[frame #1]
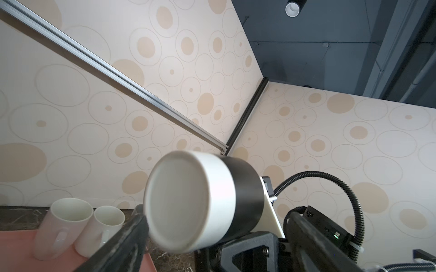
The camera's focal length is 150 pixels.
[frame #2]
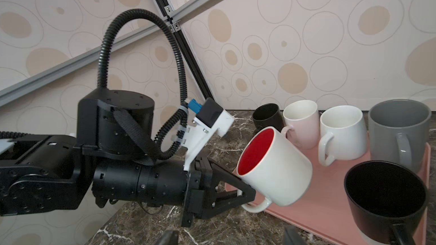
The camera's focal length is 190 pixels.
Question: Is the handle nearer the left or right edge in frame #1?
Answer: Left.

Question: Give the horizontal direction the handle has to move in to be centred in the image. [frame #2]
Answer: Left.

